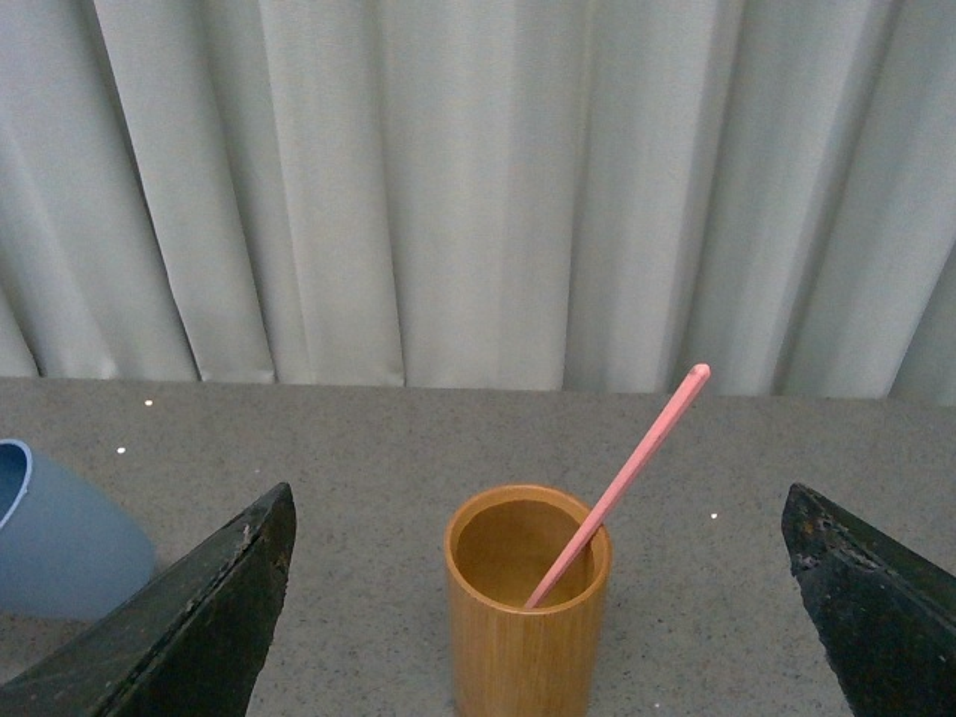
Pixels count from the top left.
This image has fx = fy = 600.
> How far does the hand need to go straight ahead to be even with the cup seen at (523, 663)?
9.3 centimeters.
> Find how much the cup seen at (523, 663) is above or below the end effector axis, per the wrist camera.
Down 18.8 centimeters.
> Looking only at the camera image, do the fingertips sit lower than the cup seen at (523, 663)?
No.
